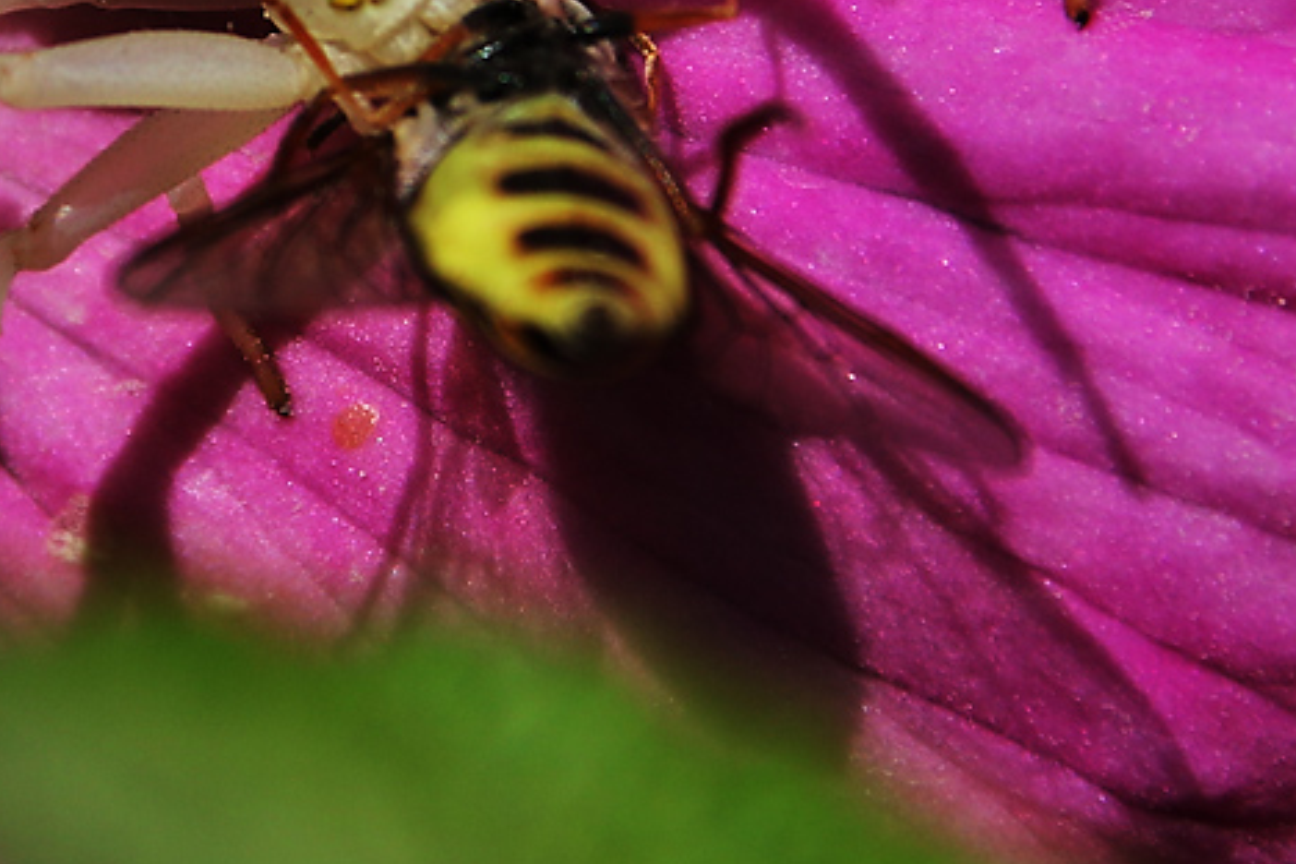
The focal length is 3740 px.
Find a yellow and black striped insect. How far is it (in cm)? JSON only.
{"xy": [544, 225], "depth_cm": 5.0}
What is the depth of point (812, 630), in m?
0.056
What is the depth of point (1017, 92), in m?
0.054
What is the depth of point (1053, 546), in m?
0.054
